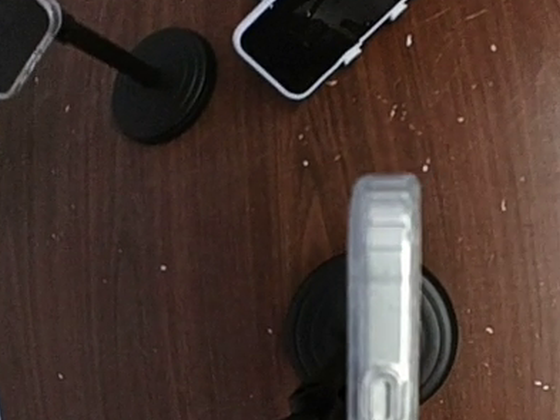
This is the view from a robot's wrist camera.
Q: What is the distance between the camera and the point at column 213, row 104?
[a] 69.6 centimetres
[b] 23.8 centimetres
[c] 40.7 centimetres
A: c
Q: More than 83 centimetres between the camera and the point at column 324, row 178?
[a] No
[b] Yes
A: a
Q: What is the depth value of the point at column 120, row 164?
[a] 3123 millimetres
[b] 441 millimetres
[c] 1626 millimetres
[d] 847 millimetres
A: b
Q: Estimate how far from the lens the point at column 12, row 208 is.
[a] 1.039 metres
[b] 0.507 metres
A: b
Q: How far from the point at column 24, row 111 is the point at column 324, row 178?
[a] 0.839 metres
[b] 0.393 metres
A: b
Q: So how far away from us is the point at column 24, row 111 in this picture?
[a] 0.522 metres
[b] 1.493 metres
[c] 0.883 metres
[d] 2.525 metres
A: a
